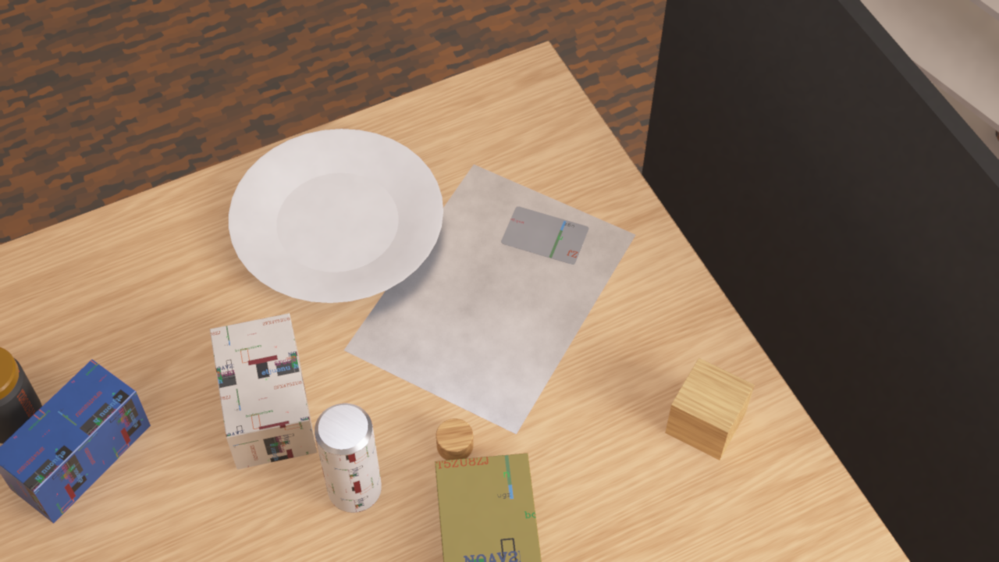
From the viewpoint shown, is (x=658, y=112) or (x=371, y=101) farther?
(x=371, y=101)

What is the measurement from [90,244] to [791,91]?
0.80 metres

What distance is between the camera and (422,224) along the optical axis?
1579 millimetres

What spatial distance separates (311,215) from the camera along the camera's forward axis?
1597 mm

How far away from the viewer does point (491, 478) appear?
138.6 cm

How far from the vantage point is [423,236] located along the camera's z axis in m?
1.57

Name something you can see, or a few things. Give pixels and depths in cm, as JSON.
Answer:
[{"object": "block", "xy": [709, 408], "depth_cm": 140.2}, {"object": "can", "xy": [348, 457], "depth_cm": 130.1}]

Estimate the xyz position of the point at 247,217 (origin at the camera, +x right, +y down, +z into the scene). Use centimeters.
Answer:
(-27.8, -7.0, 158.2)

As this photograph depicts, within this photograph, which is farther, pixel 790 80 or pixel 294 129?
pixel 294 129

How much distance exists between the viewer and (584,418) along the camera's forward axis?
146.4cm

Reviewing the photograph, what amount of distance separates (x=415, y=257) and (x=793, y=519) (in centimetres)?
48.0

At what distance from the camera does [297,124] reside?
2.45 m

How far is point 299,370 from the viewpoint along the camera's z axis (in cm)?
141.2

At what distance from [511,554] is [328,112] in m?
1.28

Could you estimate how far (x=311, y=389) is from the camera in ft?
4.86

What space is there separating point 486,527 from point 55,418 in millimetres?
427

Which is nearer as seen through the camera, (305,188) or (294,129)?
(305,188)

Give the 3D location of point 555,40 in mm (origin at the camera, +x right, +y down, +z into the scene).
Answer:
(99, -427, 2558)
